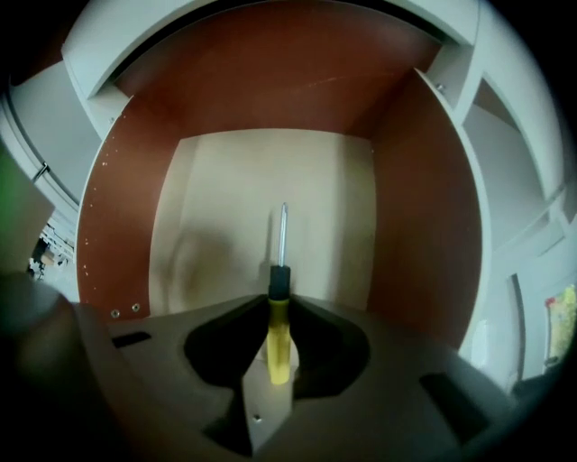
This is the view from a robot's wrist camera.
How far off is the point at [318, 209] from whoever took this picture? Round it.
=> 5 inches
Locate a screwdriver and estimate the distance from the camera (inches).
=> [279, 339], 4 inches
